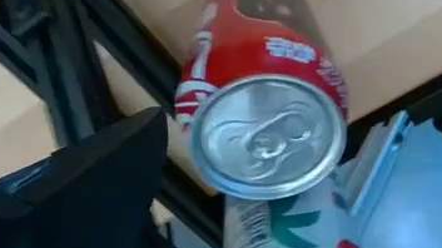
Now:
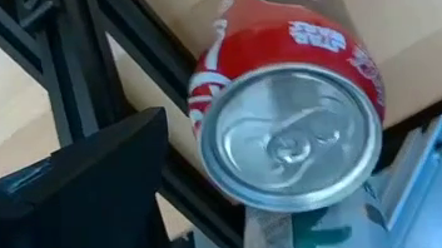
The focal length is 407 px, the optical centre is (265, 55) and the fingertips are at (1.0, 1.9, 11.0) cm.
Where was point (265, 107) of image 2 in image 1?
[245, 111]
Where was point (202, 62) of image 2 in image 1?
[188, 70]
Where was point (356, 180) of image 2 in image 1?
[323, 171]
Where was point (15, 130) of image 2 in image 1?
out of view
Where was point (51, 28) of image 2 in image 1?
[44, 37]
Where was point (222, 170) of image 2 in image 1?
[208, 166]
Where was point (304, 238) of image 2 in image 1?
[279, 222]
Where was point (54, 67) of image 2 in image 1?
[48, 74]
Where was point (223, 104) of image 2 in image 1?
[209, 109]
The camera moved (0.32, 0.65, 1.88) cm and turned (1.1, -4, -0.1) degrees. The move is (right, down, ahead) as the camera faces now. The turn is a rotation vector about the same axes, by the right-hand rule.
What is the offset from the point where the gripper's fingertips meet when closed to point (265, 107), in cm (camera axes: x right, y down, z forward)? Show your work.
In image 1: (245, 111)
Lens distortion: small
Corrected for the turn = (245, 111) rotated by (-1.1, 4, 0.1) degrees = (273, 119)
Parallax in y = 119 - 107 = 12 px
Pixels from centre = 119 - 55 = 64 px
Depth = (focal length * move down - pixels from centre * move ahead) / parallax = (407 * 0.65 - 64 * 1.88) / 12 = (264.55 - 120.32) / 12 = 144.23 / 12 = 12.0 cm
Right of the camera = (x - centre x) * depth / focal length = (265 - 265) * 12.0 / 407 = 0.0 cm
Down from the camera = (y - centre y) * depth / focal length = (107 - 55) * 12.0 / 407 = 1.5 cm
From the fingertips = (right, down, depth) - fingertips = (0.0, 1.5, 12.0) - (1.0, 1.9, 11.0) = (-1.0, -0.4, 1.0) cm
Between the fingers? maybe
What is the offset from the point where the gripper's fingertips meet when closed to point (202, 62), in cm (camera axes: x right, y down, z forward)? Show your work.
In image 1: (188, 70)
Lens distortion: small
Corrected for the turn = (188, 70) rotated by (-1.1, 4, 0.1) degrees = (217, 78)
Parallax in y = 78 - 62 = 16 px
Pixels from centre = 78 - 55 = 23 px
Depth = (focal length * move down - pixels from centre * move ahead) / parallax = (407 * 0.65 - 23 * 1.88) / 16 = (264.55 - 43.24) / 16 = 221.31 / 16 = 13.8 cm
Right of the camera = (x - centre x) * depth / focal length = (202 - 265) * 13.8 / 407 = -2.1 cm
Down from the camera = (y - centre y) * depth / focal length = (62 - 55) * 13.8 / 407 = 0.2 cm
From the fingertips = (right, down, depth) - fingertips = (-2.1, 0.2, 13.8) - (1.0, 1.9, 11.0) = (-3.1, -1.7, 2.8) cm
Between the fingers? no
